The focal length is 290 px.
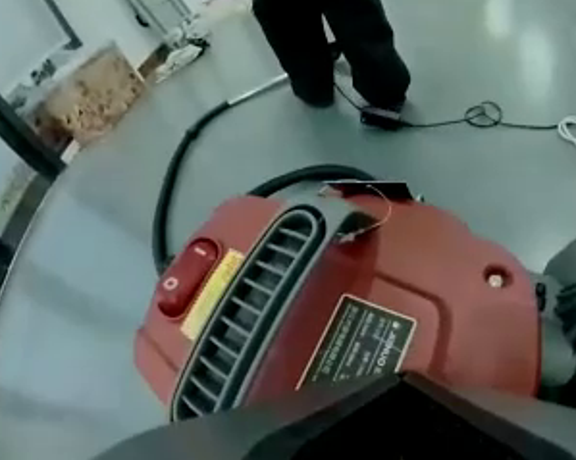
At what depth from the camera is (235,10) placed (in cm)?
302.1

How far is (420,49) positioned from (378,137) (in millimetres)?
645

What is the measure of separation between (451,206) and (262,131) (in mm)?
789

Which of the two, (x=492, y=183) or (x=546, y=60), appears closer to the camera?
(x=492, y=183)

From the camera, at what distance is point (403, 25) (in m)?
1.316

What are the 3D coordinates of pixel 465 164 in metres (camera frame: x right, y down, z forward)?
(0.473, -0.189, 0.689)

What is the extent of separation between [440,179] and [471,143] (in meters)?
0.174

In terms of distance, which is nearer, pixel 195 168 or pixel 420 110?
pixel 420 110

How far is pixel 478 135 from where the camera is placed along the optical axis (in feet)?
2.361

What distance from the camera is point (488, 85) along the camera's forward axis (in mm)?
814

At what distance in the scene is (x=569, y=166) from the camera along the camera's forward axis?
53.0 cm

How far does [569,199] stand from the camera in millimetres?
492

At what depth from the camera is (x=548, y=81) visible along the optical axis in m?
0.702

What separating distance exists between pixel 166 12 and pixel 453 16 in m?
2.903

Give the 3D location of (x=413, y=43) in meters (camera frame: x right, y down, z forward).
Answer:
(0.529, -0.909, 1.167)

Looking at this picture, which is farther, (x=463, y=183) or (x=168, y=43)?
(x=168, y=43)

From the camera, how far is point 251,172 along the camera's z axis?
3.392 feet

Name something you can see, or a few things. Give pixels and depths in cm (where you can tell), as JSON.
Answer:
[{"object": "black hose", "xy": [168, 187], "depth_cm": 113.4}, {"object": "red vacuum cleaner", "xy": [363, 312]}]
